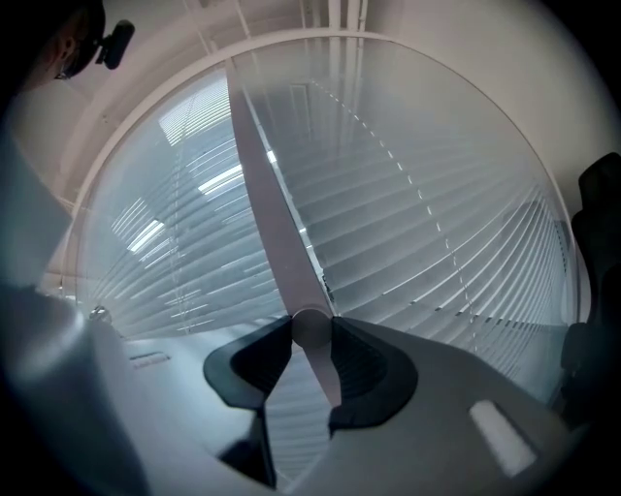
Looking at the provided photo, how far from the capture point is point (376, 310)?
136mm

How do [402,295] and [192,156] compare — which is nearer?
[402,295]

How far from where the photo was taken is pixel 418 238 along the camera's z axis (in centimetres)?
14.9

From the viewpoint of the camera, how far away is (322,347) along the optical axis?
0.096 meters

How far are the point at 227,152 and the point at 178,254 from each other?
0.585ft

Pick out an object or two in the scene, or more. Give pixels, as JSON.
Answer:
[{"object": "rod", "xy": [267, 195]}]

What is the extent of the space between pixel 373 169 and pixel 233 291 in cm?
23.1

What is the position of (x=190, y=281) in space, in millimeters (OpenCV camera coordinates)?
(-159, 47, 158)

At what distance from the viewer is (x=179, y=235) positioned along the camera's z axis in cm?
17.3

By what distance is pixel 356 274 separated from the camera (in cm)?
14.6

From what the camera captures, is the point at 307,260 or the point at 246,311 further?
the point at 246,311

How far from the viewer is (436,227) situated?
149mm

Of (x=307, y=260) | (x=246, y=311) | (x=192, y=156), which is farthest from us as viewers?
(x=192, y=156)

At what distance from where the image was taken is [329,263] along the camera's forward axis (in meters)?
0.151

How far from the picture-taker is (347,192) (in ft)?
0.555

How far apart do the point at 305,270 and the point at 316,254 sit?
1.77 inches

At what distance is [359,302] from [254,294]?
0.111 metres

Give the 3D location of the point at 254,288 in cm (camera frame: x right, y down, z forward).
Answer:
(-6.2, 4.7, 15.1)
